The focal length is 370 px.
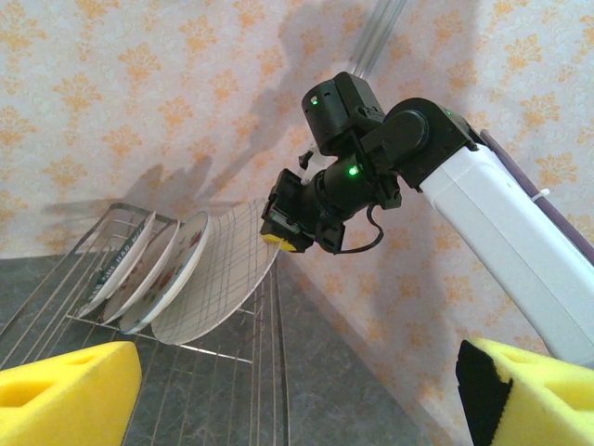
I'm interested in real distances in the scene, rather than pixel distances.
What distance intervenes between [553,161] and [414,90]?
269mm

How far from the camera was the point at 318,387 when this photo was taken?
2.023ft

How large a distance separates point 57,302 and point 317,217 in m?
0.428

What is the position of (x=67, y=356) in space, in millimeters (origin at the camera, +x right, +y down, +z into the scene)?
(-52, 31, 84)

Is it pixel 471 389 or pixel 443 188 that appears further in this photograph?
pixel 443 188

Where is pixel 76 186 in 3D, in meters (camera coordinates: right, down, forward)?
(-0.338, -0.059, 0.568)

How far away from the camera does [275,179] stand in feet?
2.745

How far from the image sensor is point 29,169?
0.512 meters

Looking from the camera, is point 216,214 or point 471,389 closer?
point 471,389

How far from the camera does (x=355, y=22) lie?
694 millimetres

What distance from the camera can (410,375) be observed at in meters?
0.716

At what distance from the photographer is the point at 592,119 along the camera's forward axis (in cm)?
50.7

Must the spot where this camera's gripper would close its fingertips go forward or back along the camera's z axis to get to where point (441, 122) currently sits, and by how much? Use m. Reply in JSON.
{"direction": "forward", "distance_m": 0.187}

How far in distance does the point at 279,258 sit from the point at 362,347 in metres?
0.302

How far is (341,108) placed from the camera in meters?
0.353

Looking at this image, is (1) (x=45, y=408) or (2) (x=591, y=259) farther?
(2) (x=591, y=259)

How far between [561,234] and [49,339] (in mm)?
587

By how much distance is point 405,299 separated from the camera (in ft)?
2.360

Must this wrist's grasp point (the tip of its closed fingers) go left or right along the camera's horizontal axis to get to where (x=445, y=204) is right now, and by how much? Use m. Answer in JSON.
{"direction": "right", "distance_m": 0.120}

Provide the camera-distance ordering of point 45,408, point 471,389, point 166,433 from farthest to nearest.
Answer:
point 166,433 → point 471,389 → point 45,408

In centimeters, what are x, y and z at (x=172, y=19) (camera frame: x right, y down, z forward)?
(-16.8, -28.4, 50.5)

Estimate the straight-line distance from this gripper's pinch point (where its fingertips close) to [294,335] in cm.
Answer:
62.7

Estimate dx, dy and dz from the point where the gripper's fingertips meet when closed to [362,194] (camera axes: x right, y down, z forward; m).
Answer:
(0.065, -0.062, 0.251)

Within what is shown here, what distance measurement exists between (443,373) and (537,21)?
0.602 m

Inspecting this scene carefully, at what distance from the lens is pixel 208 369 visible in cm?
55.6

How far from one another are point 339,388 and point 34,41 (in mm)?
668

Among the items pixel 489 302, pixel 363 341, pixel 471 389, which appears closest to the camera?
pixel 471 389
